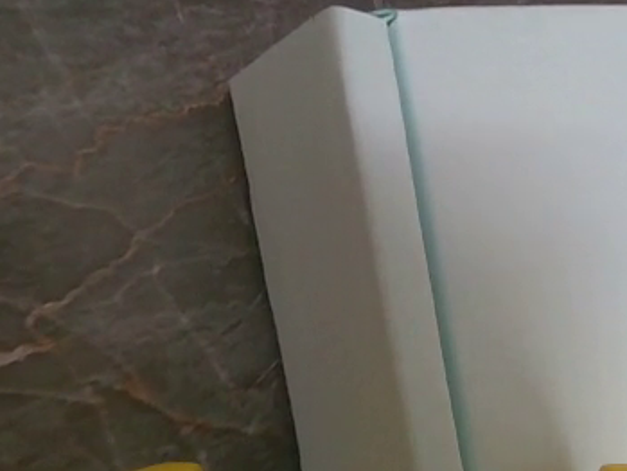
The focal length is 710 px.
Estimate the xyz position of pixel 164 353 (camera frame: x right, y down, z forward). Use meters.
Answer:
(-0.023, 0.018, 0.111)

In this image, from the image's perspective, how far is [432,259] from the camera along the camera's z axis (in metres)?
0.086

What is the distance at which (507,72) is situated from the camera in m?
0.092

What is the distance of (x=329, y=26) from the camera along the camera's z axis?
82 mm

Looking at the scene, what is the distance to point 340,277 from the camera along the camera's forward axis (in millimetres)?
92

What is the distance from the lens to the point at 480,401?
3.45 inches

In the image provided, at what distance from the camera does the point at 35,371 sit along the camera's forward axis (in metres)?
0.103

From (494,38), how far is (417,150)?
2.0 cm

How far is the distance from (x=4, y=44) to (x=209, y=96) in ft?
0.096

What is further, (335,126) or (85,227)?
(85,227)

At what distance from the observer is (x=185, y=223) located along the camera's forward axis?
11.3 centimetres

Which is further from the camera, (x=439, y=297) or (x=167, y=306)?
(x=167, y=306)

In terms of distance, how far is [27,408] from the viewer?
4.03 inches

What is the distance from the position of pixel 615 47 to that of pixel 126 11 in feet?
0.243

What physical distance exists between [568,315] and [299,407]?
0.149ft

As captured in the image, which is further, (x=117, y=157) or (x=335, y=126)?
(x=117, y=157)

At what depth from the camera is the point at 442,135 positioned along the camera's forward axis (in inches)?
3.43

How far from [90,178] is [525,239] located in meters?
0.063

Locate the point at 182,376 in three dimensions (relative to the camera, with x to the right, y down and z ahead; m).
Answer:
(-0.020, 0.022, 0.112)

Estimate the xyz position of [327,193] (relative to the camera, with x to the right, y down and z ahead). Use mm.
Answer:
(2, -5, 91)

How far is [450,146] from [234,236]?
4.3 cm
